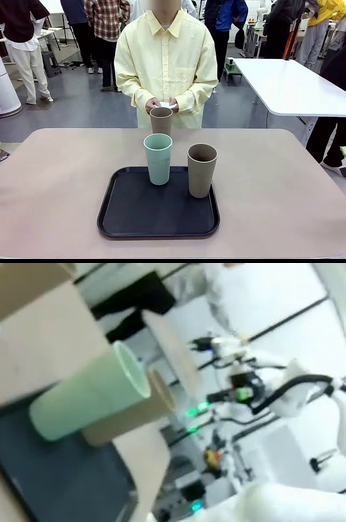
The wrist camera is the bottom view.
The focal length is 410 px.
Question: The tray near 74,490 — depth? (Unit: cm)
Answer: The tray near 74,490 sits about 56.9 centimetres away.

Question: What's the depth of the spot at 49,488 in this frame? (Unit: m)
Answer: It's roughly 0.510 metres from the lens.

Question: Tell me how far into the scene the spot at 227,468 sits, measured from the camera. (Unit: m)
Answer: 2.532 metres.

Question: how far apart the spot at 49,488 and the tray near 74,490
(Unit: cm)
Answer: Around 6.5 centimetres, point to point.

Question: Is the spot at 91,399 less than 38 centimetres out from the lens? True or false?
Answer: false

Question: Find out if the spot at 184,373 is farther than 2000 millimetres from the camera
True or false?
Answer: true

